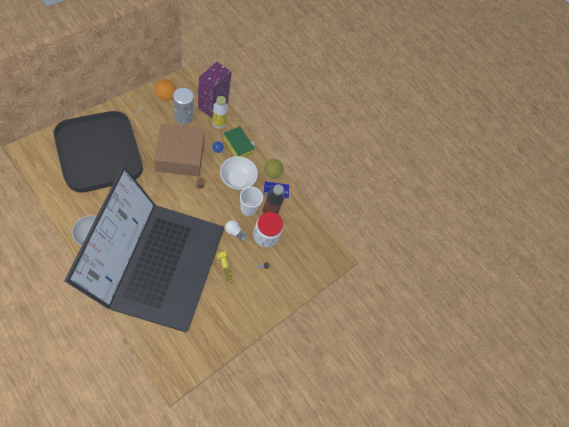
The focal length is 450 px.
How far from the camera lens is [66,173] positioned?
56.24 inches

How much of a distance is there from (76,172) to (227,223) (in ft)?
1.656

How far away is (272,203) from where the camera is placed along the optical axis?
140.2 centimetres

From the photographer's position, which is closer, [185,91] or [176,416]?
[185,91]

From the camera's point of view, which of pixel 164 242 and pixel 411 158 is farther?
pixel 411 158

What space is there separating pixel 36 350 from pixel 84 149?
93.0 centimetres

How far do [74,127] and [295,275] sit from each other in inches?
34.44

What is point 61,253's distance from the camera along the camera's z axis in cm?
203.4

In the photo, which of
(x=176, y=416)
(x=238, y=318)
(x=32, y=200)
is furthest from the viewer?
(x=32, y=200)

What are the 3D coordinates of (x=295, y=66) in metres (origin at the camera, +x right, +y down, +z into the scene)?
(0.067, -0.888, 2.742)

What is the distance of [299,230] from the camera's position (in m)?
1.496

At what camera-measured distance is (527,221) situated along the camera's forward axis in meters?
2.576

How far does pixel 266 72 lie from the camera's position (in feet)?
8.796

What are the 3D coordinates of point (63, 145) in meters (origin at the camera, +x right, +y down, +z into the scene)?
(-0.714, -0.220, 1.467)

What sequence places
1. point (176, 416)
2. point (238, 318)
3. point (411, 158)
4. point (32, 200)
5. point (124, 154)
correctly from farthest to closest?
1. point (411, 158)
2. point (32, 200)
3. point (176, 416)
4. point (124, 154)
5. point (238, 318)

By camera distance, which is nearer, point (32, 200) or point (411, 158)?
point (32, 200)

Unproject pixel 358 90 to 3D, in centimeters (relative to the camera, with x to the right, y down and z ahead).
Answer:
(45.0, -74.7, 275.4)

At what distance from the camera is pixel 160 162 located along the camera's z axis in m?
1.437

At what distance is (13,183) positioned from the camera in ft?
6.980

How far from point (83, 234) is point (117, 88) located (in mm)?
647

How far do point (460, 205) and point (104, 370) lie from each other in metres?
1.974

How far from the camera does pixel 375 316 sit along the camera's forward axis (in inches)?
85.77

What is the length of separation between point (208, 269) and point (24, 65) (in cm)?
83.6
